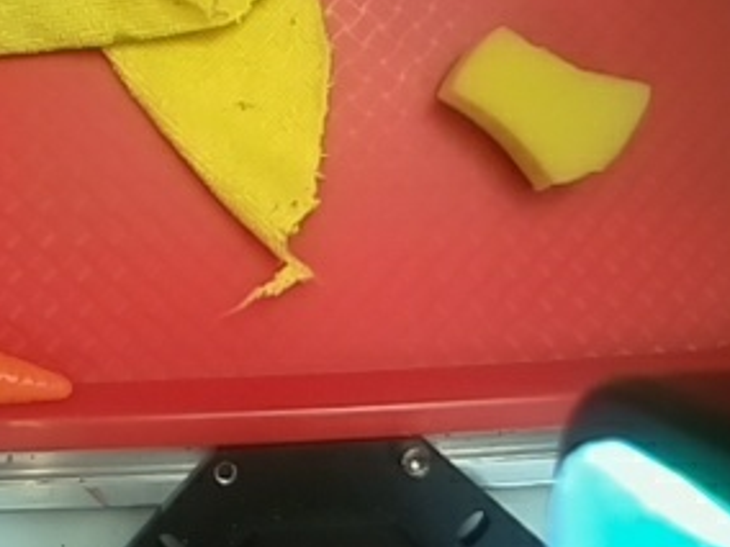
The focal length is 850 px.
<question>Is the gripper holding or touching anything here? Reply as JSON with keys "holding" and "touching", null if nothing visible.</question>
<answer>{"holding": null, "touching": null}</answer>
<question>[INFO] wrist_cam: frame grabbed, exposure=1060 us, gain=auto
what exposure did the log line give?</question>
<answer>1060 us</answer>
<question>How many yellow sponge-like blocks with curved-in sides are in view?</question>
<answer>There is one.</answer>
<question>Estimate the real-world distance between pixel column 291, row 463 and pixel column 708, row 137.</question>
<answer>0.18 m.</answer>
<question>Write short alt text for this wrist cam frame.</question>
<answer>A frayed yellow cloth and a yellow sponge-like block lie on a red tray, with the tip of something orange at the left edge.</answer>
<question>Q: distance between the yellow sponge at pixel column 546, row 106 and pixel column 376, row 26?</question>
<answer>0.06 m.</answer>
